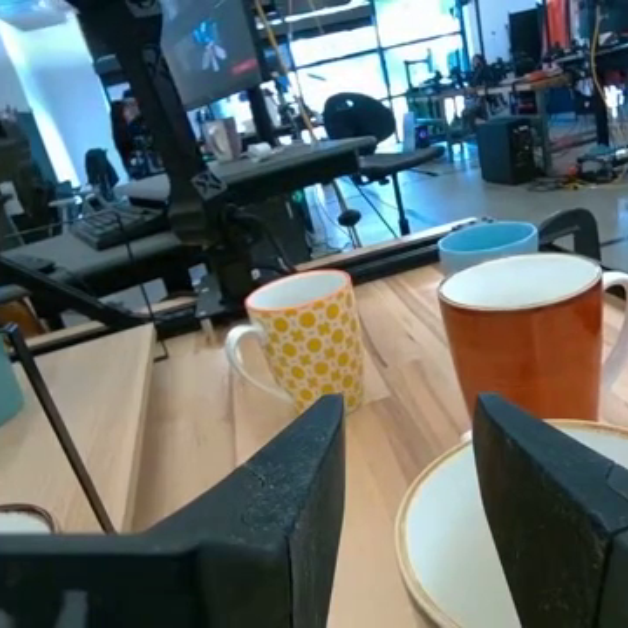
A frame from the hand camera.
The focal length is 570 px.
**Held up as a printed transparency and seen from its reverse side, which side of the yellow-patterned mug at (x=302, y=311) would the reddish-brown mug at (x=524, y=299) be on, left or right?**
left

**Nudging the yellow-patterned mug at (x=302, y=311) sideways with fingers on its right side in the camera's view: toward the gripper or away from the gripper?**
away from the gripper

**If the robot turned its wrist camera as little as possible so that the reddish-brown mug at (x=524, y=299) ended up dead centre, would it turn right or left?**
right

